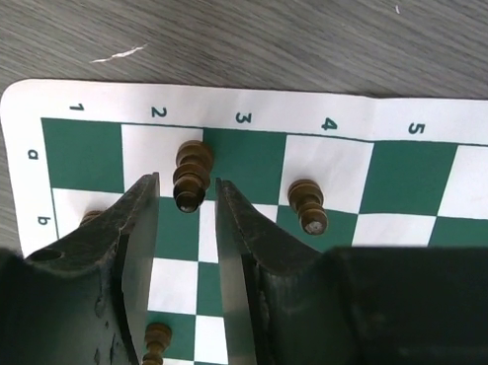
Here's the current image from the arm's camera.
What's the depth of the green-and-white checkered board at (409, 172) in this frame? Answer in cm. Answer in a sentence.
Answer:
The estimated depth of the green-and-white checkered board at (409, 172) from the camera is 17.1 centimetres.
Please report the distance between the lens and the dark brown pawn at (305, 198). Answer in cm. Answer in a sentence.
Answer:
Measured from the camera, the dark brown pawn at (305, 198) is 16.8 centimetres away.
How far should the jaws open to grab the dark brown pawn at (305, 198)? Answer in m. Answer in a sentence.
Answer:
Edge to edge, the dark brown pawn at (305, 198) spans 0.012 metres.
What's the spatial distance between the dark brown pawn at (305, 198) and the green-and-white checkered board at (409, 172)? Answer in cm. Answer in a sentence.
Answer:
The 3D distance between the dark brown pawn at (305, 198) and the green-and-white checkered board at (409, 172) comes to 4.9 centimetres.
